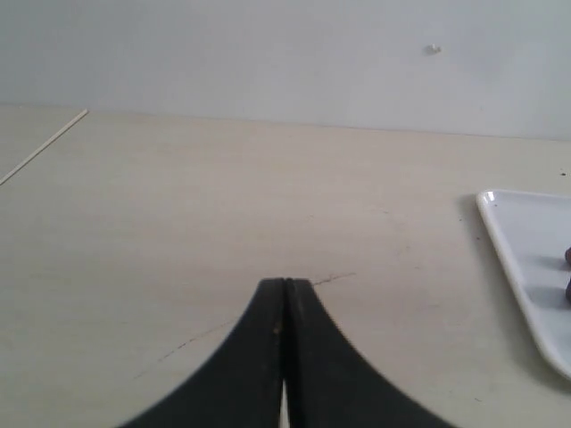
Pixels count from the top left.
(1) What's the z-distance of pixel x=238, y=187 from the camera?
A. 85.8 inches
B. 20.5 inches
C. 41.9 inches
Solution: B.
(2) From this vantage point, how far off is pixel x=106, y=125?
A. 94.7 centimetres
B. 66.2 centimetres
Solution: B.
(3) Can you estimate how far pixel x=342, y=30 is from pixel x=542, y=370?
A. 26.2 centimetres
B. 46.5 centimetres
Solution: B.
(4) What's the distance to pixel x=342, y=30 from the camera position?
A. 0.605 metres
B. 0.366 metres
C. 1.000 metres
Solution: A.
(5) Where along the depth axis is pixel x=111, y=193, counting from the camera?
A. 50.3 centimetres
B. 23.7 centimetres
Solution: A.
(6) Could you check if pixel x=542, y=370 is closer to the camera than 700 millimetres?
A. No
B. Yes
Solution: B.
